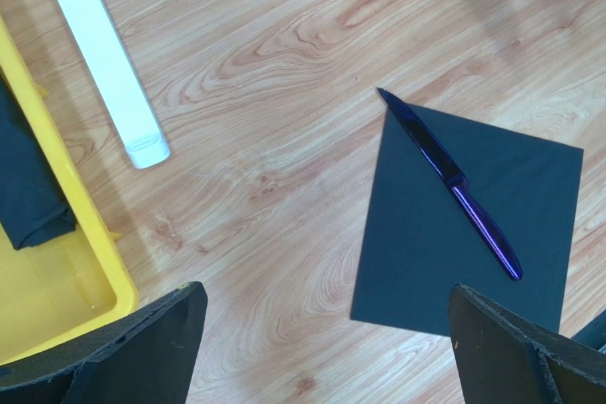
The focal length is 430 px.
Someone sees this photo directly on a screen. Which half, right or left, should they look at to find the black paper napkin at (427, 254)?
Right
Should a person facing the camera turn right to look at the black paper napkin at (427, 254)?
No
